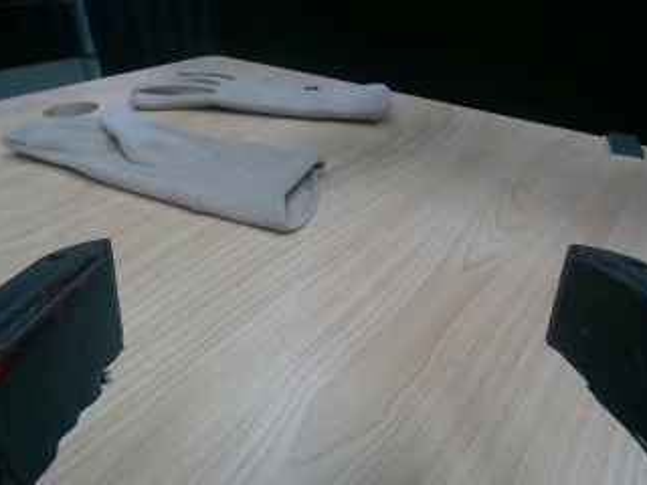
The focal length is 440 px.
Input: How far off is point (x=237, y=122) from whoever took this picture in centimeters? Answer in JSON.
Output: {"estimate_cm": 38.3}
Input: How far does point (x=237, y=122) sit from point (x=385, y=320) in centimeters? Answer in JSON.
Output: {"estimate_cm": 26.1}
Input: Is it more than 10 cm from the camera to point (x=168, y=296)? Answer in JSON.
Output: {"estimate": true}
Input: What's the range from the camera to point (x=575, y=134) in centimeters? Answer in JSON.
Output: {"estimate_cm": 37.8}
Input: How far is point (x=15, y=255) from where the picture was taken in centimeters? Answer in JSON.
Output: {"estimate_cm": 21.3}
Input: What's the z-distance of point (x=150, y=190) from the camera in centimeters? Answer in JSON.
Output: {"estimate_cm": 26.8}
Input: Compute the depth of point (x=611, y=453) in camera coordinates. Answer in centimeters. Answer in JSON.
Output: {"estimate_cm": 14.3}
